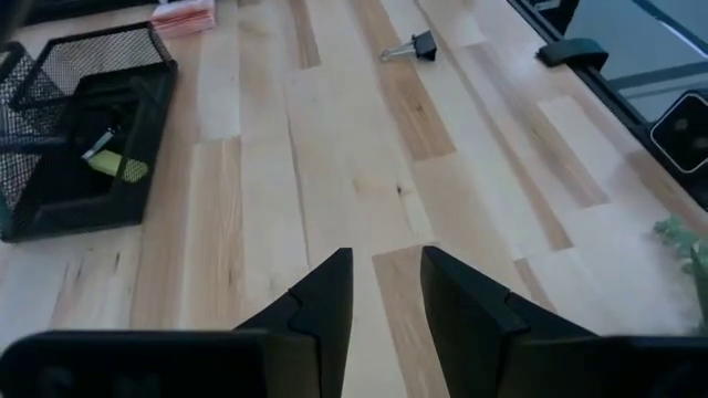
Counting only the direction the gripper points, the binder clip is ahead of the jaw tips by 30 cm.
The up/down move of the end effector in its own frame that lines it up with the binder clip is 8 cm up.
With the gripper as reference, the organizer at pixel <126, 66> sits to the left.
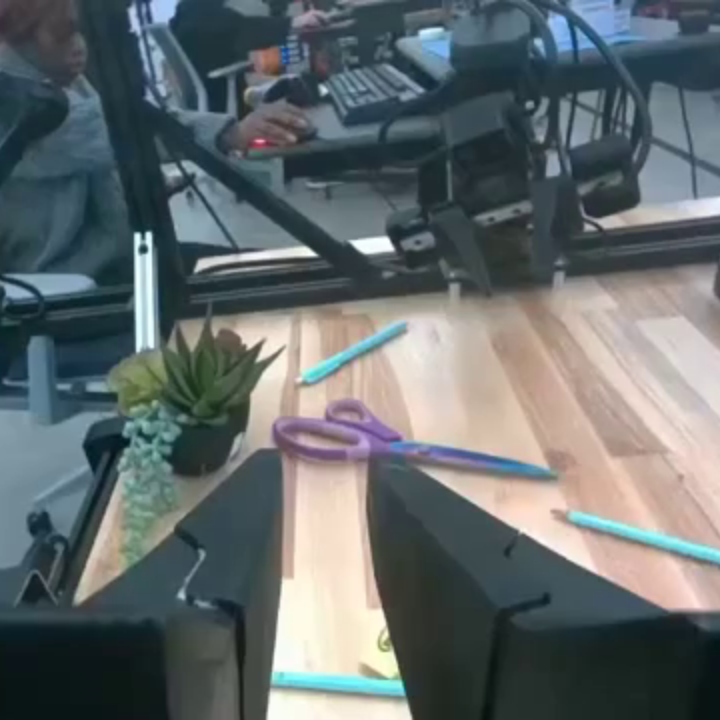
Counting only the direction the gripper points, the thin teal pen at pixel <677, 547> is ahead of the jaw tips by 22 cm.
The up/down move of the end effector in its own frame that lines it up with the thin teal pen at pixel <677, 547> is 18 cm down.
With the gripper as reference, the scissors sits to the right.
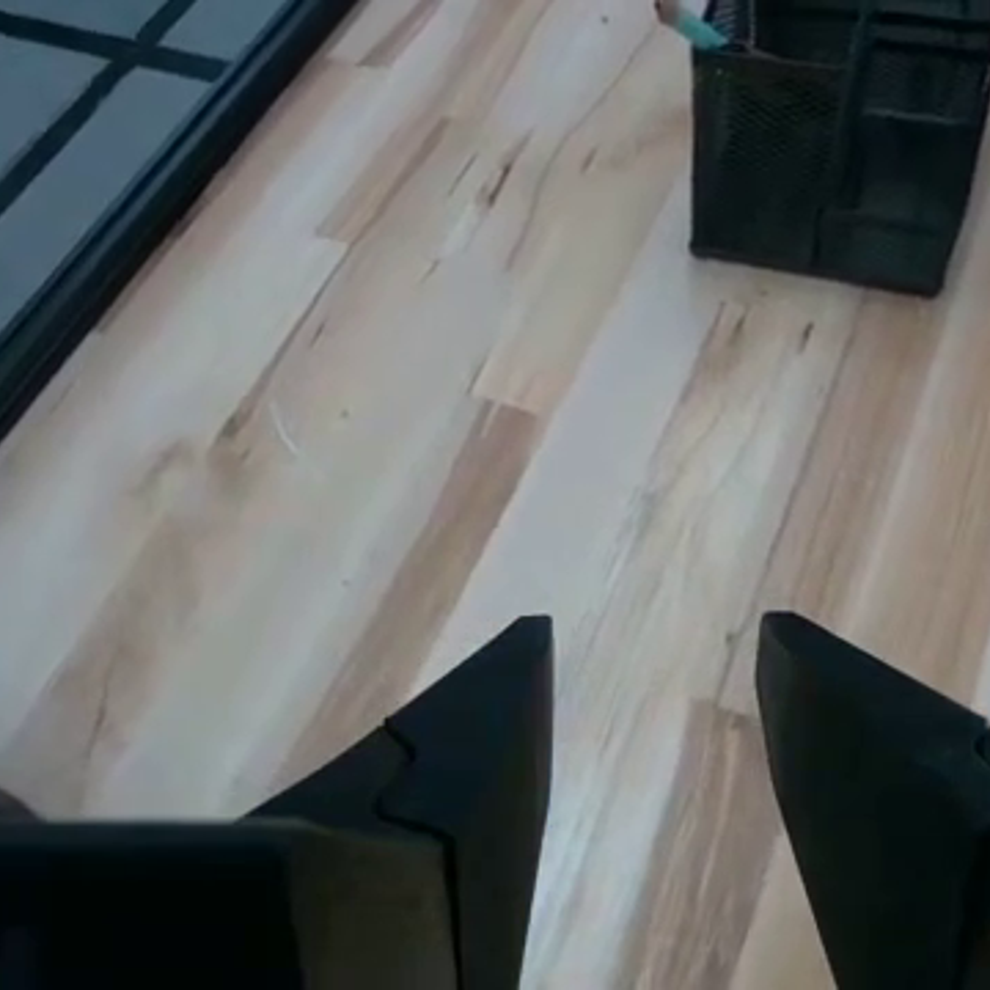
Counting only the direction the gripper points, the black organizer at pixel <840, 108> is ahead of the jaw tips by 24 cm.
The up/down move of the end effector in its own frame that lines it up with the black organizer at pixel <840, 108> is 8 cm up.
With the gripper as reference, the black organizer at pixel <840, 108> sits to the right.
